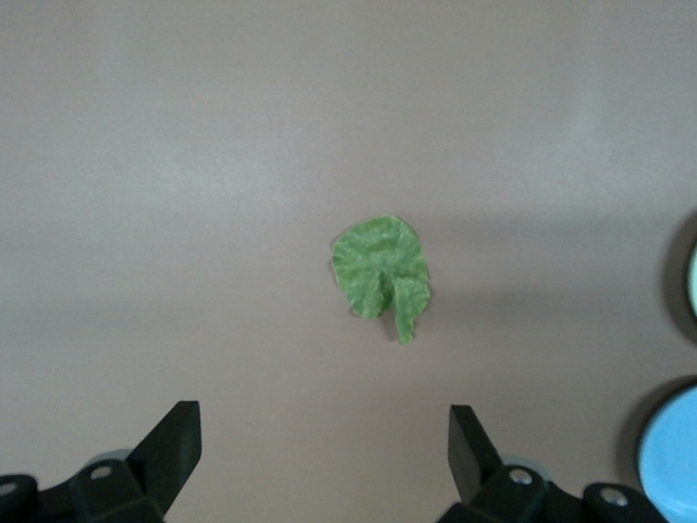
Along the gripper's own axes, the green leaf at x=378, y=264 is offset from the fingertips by 4 centimeters right, 4 centimeters up and 31 centimeters forward.
